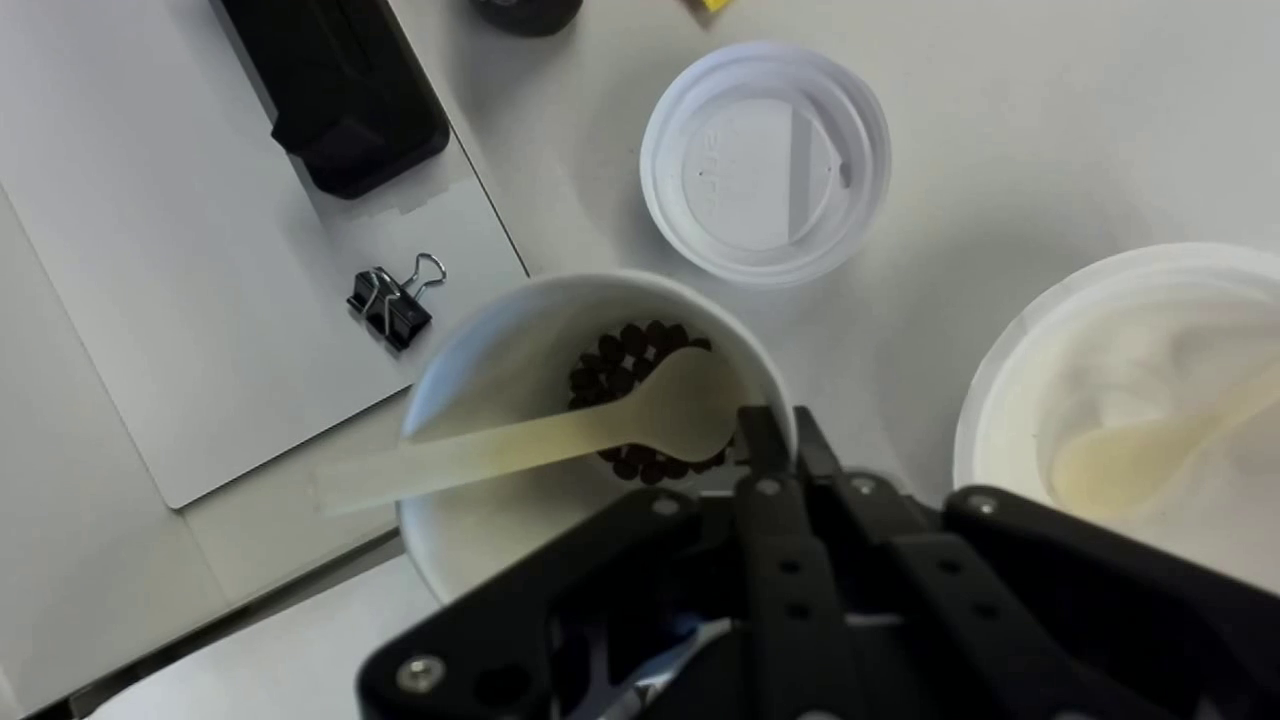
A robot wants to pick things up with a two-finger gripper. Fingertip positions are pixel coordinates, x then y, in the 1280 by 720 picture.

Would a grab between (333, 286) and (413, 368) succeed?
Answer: No

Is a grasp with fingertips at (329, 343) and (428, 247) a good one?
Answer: Yes

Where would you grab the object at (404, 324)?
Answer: [[358, 250], [441, 349]]

